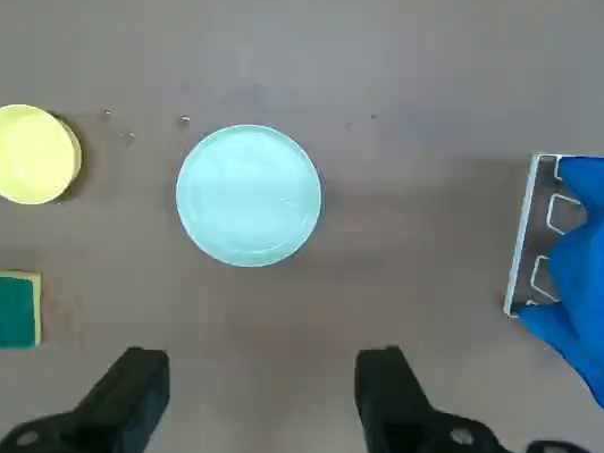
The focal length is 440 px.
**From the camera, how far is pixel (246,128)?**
Somewhere near 54.6cm.

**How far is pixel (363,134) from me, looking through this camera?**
Maybe 56.2cm.

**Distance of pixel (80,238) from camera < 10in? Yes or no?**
No

